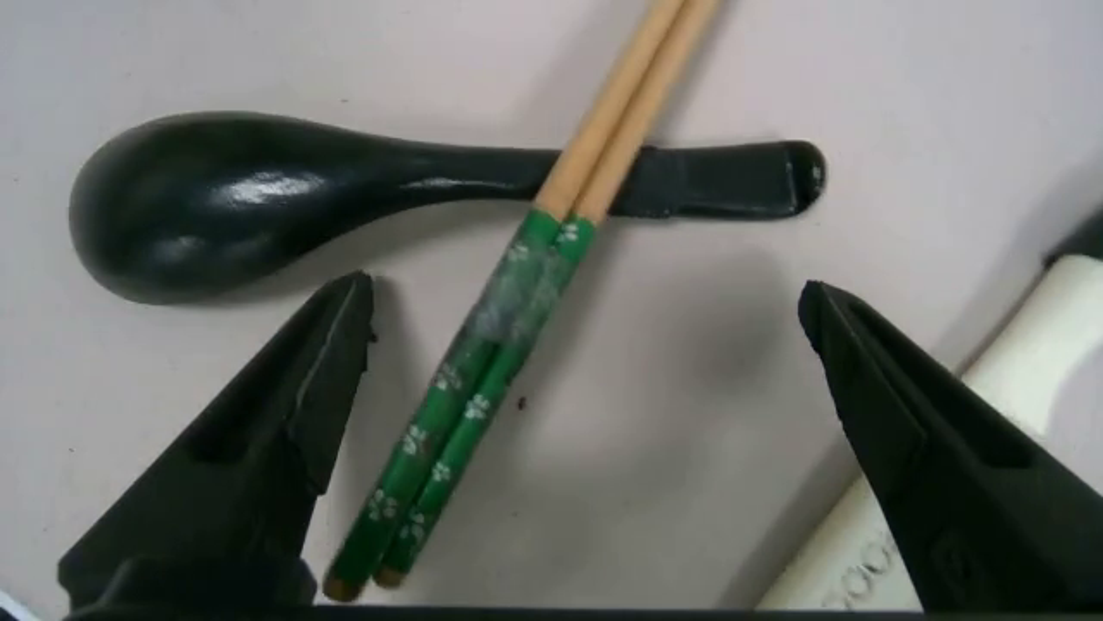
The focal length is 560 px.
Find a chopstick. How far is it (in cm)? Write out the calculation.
Pixel: (488, 352)
Opposite edges: (491, 280), (548, 312)
Size in the image = √((548 - 491)² + (312 - 280)²) = 65 px
Real size ≈ 1.4 cm
Depth = focal length · real size / size in the image = 560 · 1.4 / 65 = 12.1 cm
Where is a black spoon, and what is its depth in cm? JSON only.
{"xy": [216, 192], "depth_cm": 11.0}
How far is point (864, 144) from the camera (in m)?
0.155
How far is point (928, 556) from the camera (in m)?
0.082
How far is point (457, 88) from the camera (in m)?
0.147
